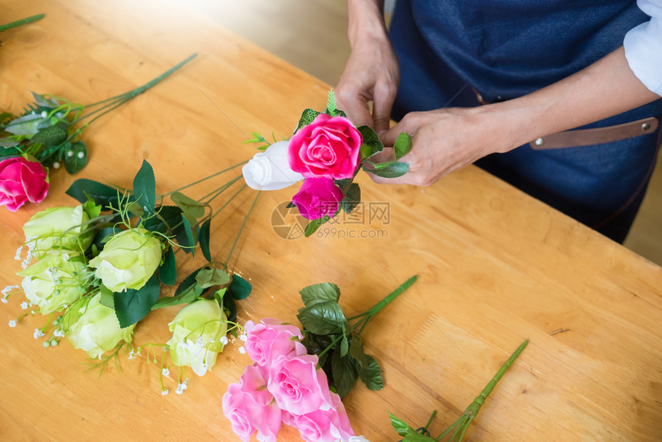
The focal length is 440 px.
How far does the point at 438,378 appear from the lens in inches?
24.6

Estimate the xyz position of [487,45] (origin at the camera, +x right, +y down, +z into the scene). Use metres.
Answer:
(0.29, -0.32, 0.82)

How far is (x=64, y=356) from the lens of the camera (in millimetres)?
627

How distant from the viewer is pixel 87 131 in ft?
2.68

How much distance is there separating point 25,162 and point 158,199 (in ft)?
0.72

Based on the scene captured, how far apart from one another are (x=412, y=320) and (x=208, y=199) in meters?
0.39

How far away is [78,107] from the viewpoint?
0.82 meters

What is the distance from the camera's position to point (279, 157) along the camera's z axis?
0.55m

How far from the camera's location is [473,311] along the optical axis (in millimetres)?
670

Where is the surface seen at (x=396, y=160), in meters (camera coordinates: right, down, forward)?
(0.08, -0.08, 0.55)

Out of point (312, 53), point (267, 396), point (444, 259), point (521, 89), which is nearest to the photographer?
point (267, 396)

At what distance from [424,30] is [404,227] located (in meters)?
0.44

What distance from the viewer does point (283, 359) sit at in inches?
20.7

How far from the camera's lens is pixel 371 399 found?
609 millimetres

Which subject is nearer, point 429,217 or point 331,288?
point 331,288

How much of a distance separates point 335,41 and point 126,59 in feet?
4.27

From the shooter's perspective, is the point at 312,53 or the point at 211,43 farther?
the point at 312,53

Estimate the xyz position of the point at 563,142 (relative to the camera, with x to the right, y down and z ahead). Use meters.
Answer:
(0.44, -0.15, 0.85)

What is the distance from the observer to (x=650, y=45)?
597 mm

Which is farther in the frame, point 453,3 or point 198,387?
point 453,3

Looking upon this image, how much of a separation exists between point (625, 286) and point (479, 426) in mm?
321

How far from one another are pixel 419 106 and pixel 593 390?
0.67 m

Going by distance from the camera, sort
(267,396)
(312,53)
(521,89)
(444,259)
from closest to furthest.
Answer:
1. (267,396)
2. (444,259)
3. (521,89)
4. (312,53)
